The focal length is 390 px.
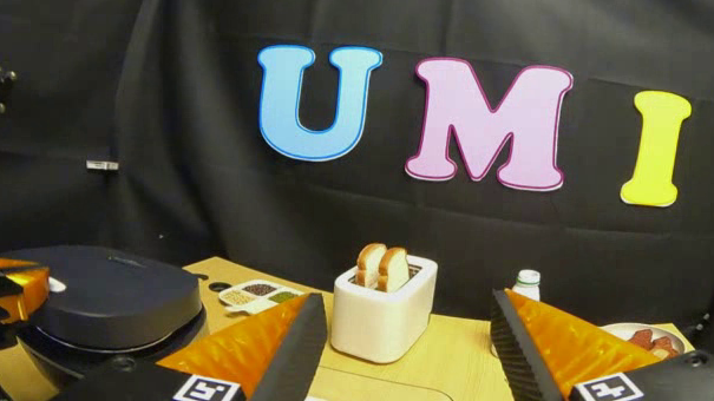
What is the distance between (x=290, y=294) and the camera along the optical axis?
2.700 ft

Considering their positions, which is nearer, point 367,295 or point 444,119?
point 367,295

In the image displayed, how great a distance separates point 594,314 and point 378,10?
3.393 ft

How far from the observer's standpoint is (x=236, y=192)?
0.96 metres

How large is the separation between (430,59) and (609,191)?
1.817ft

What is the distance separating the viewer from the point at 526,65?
2.415ft

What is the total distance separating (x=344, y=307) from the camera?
1.976 ft

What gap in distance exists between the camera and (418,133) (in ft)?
2.74

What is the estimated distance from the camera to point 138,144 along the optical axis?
907mm

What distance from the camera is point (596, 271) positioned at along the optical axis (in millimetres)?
761

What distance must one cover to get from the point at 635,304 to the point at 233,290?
0.96 metres

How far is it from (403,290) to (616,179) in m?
0.56

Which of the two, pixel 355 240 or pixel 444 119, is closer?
pixel 444 119

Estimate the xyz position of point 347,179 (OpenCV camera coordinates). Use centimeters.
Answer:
(-2.3, -5.5, 90.2)

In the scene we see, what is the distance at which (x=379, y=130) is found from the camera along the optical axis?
0.86 m

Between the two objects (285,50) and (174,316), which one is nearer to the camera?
(174,316)

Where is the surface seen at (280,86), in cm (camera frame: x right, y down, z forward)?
(-20.1, -31.7, 89.9)
